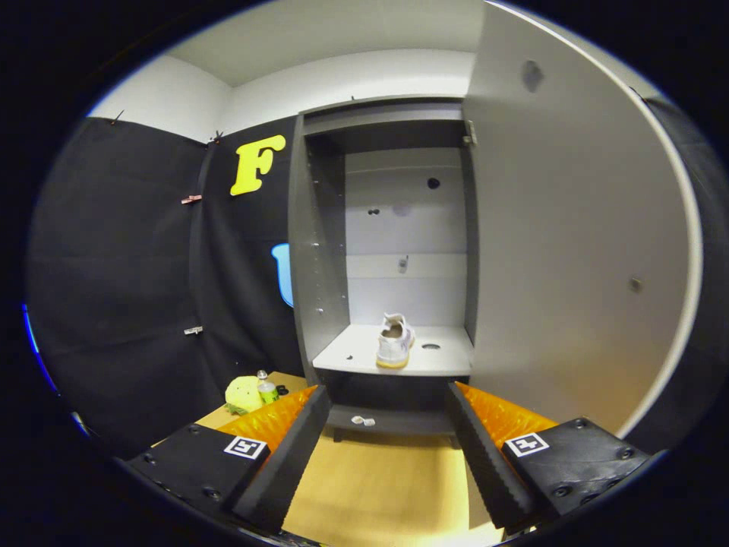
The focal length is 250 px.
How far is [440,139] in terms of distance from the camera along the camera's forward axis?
0.505 meters

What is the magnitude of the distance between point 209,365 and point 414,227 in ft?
3.651

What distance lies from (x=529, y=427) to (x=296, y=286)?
428mm

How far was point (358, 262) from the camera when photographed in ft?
2.326

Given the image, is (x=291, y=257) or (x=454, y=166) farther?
(x=454, y=166)

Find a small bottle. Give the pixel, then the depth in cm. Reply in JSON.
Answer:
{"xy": [268, 388], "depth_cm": 61.6}

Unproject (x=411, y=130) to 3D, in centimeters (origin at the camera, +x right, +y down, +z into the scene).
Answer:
(9.1, -35.2, 44.1)

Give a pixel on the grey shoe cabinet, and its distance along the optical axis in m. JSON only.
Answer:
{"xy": [317, 251], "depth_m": 0.533}

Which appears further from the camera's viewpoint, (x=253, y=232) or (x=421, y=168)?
(x=253, y=232)

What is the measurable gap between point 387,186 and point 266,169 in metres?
0.544

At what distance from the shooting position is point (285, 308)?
3.004 feet

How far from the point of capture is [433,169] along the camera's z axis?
24.58 inches

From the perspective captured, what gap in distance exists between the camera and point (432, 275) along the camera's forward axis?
0.662m

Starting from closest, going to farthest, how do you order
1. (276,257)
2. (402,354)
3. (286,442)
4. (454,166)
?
1. (286,442)
2. (402,354)
3. (454,166)
4. (276,257)

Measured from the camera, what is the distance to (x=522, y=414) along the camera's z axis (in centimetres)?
8.0

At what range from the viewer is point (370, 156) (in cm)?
65.7

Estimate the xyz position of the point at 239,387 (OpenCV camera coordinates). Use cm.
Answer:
(-41.3, 40.6, 64.8)

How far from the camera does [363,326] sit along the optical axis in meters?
0.700

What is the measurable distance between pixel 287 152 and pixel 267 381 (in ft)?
3.044
